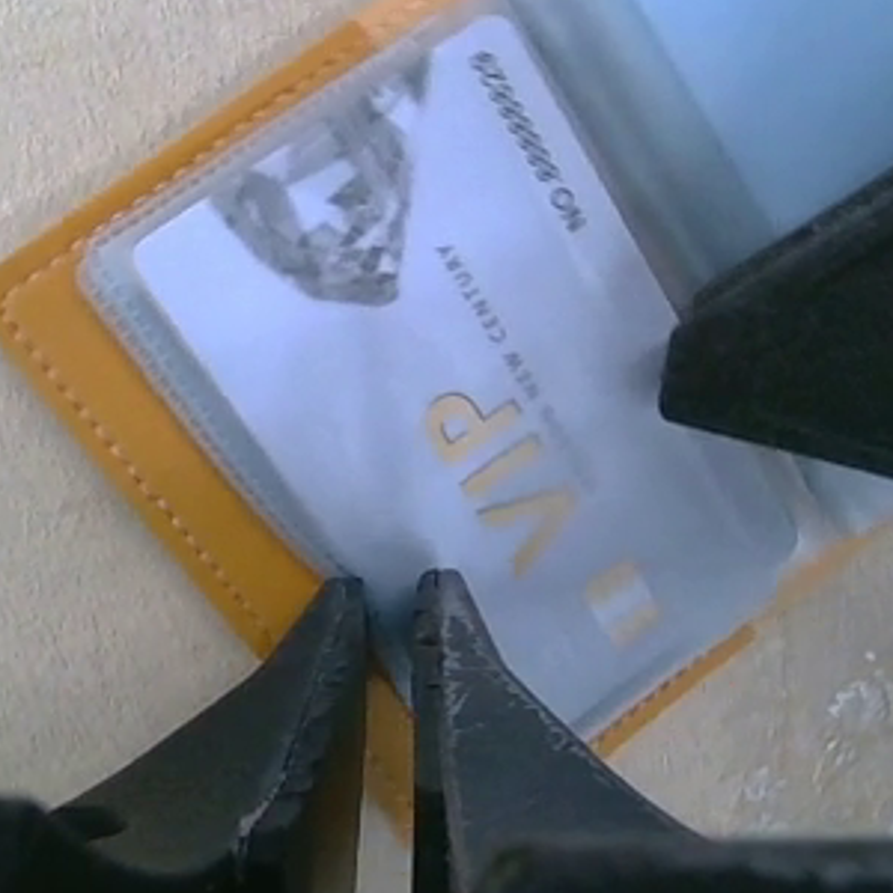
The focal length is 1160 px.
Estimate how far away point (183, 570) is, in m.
0.151
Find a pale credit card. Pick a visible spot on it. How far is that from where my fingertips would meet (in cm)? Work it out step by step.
Where the fingertips would meet: at (394, 601), depth: about 14.8 cm
Pale credit card: at (427, 314), depth: about 14.5 cm
Ahead = object depth - fingertip depth = 14.5 - 14.8 = -0.3 cm
Right of the fingertips: about 0.4 cm
Down from the fingertips: about -3.6 cm
Distance = sqrt(ahead^2 + right^2 + down^2) = sqrt((-0.3)^2 + 0.4^2 + (-3.6)^2) = 3.6 cm
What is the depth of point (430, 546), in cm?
14.9
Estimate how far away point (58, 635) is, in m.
0.149
